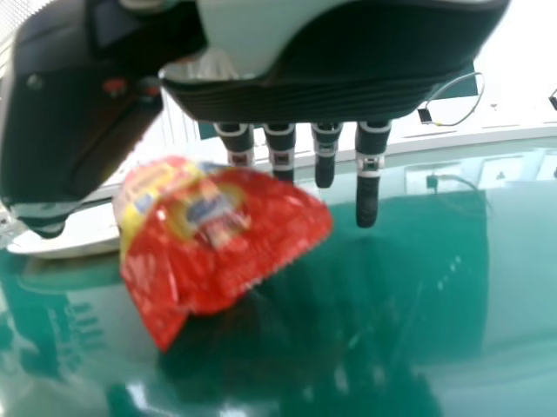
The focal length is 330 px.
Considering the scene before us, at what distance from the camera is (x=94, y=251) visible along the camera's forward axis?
191 mm

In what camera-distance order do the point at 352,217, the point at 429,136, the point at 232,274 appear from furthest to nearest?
the point at 429,136, the point at 352,217, the point at 232,274

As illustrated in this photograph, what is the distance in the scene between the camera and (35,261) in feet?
0.661

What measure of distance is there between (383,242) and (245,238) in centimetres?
8.6

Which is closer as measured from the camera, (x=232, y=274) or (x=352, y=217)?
(x=232, y=274)

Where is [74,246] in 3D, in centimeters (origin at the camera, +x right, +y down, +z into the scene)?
(-14.6, 2.4, 18.6)

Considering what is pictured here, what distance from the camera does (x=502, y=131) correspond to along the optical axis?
1.785 feet

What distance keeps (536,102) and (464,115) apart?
196mm

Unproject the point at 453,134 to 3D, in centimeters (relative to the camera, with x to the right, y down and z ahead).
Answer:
(30.0, -14.4, 57.8)

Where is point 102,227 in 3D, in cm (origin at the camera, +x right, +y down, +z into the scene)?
(-20.3, 1.9, 30.7)

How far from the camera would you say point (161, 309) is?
8.8 cm

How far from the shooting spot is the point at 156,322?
0.088 metres

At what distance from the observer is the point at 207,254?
94 mm

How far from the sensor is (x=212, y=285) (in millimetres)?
94

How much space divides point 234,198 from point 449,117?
0.621 m

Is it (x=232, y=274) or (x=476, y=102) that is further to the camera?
(x=476, y=102)

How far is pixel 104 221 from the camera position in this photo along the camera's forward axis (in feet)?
1.077

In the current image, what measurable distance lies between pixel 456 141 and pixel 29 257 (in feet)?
2.173

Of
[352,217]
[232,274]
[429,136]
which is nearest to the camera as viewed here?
[232,274]

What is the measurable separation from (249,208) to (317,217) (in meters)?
0.024

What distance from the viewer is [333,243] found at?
0.168 metres

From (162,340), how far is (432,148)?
60.8cm
